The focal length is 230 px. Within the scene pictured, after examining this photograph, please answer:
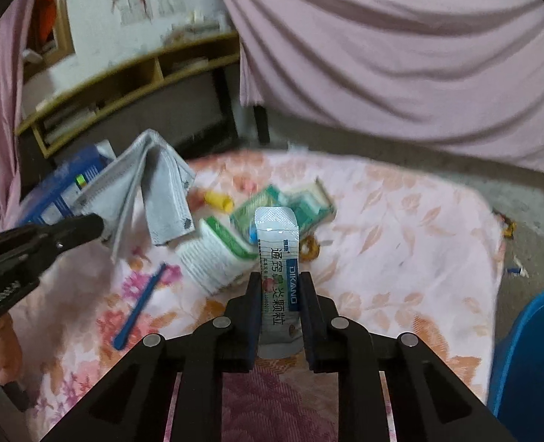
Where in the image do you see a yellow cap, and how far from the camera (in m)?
(217,200), 0.221 m

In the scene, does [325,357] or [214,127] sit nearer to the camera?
[325,357]

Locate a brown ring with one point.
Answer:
(311, 247)

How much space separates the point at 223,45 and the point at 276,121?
0.53 meters

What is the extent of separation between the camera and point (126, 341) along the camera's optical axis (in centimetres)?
11.4

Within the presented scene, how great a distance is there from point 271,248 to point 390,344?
0.07 meters

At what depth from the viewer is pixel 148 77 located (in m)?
0.69

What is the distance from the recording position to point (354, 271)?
153 millimetres

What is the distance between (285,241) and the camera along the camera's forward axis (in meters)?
0.11

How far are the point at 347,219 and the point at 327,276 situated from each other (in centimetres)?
5.7

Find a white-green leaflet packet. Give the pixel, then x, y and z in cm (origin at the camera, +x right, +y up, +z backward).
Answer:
(212, 254), at (-4.5, -2.6, -16.8)

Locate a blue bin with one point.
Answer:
(536, 359)

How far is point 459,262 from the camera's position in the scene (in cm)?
12.5

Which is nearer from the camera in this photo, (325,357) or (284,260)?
(325,357)

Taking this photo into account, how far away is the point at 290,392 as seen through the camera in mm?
93

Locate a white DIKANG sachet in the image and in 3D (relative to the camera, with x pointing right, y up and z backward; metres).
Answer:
(279, 254), at (0.004, -0.016, -0.108)

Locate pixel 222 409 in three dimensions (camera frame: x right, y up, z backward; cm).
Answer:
(-2.6, -9.8, -8.7)

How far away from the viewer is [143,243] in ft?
0.61

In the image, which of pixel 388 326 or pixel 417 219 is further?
pixel 417 219

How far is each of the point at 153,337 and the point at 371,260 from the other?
147 millimetres

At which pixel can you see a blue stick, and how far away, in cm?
(141, 303), 13.7 cm

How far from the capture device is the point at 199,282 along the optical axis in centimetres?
15.5

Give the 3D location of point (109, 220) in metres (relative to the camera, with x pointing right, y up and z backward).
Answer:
(-0.111, 0.000, -0.127)
